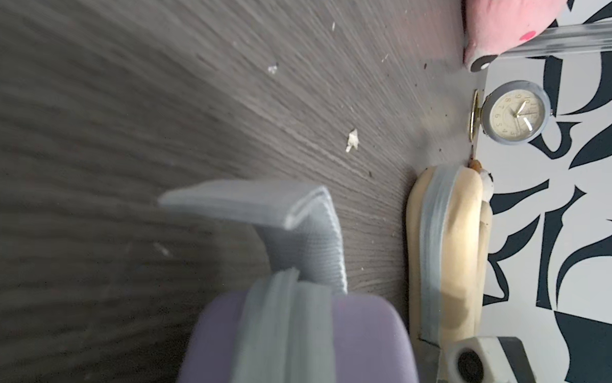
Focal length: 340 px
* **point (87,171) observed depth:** 5.7 cm
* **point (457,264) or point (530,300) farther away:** Point (530,300)
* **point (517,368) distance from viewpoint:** 19.9 cm
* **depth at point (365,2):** 14.8 cm
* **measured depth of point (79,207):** 5.6 cm
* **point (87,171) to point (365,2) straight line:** 13.0 cm
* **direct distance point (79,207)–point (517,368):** 23.7 cm
